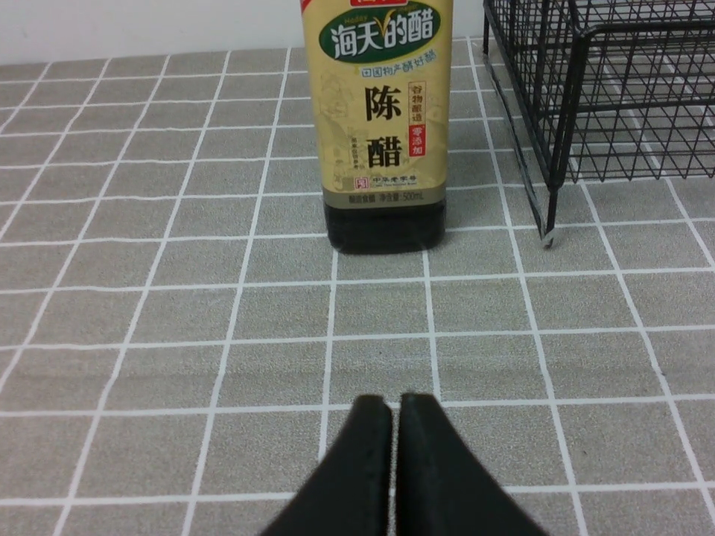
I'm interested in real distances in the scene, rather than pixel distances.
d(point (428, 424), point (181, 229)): 12.3 inches
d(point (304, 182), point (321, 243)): 2.4 inches
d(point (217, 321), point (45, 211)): 5.9 inches
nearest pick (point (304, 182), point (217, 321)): point (217, 321)
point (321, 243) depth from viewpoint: 14.7 inches
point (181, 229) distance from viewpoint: 15.3 inches
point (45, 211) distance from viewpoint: 16.0 inches
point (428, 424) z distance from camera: 3.9 inches
